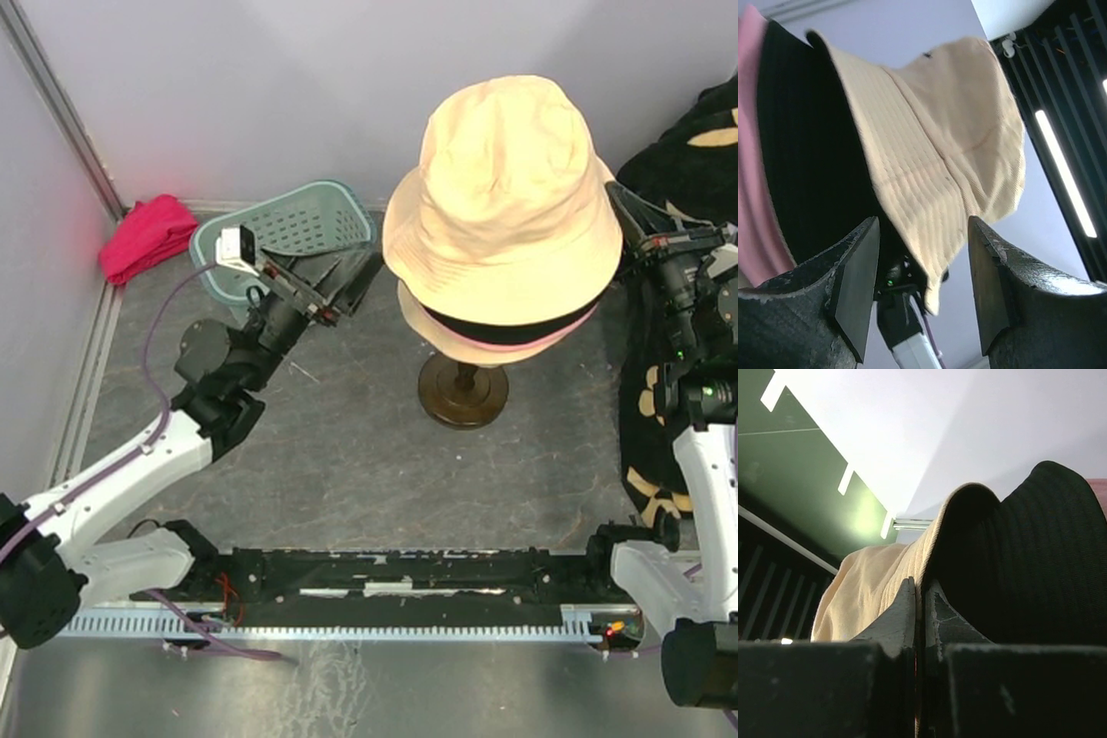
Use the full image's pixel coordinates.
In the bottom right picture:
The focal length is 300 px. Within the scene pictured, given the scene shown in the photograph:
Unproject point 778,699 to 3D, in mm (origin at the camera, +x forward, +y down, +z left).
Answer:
(31, 15, 15)

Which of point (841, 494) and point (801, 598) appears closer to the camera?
point (841, 494)

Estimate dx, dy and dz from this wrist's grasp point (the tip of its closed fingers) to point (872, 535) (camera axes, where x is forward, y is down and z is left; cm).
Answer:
(154.6, -11.9, 27.9)

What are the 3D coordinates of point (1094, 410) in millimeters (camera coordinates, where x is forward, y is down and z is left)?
(525, -254, -306)

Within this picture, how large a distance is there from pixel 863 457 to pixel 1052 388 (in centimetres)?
49.7

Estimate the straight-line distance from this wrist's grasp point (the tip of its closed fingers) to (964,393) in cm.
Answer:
51.8

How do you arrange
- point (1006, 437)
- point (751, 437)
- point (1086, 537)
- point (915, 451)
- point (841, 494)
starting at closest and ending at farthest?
point (1086, 537) < point (1006, 437) < point (915, 451) < point (751, 437) < point (841, 494)

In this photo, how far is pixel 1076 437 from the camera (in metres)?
0.588

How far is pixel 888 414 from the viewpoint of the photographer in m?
0.649

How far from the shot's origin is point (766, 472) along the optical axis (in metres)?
1.295

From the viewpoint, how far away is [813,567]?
2272mm

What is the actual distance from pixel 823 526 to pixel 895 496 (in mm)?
899

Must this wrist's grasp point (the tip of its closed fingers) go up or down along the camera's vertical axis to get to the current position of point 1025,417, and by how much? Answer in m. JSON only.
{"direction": "up", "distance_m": 0.279}

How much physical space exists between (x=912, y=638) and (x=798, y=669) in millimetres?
50

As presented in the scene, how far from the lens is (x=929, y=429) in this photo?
0.663m

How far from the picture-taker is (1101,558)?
0.130 meters

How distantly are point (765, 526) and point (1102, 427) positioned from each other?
5.899 ft

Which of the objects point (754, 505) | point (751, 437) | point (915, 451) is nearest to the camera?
point (915, 451)

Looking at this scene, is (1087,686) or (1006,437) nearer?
(1087,686)

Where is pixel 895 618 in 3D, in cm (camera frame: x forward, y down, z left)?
(9.4, 2.0, 0.8)

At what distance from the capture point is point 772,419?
3.120ft

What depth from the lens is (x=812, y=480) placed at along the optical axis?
49.60 inches

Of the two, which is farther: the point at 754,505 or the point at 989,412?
the point at 754,505

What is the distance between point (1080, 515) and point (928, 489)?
78.3cm

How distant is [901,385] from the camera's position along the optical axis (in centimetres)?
56.9

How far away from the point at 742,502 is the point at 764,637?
2.851 ft

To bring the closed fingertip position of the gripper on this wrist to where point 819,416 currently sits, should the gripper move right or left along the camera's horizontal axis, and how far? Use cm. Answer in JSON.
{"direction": "left", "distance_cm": 24.0}
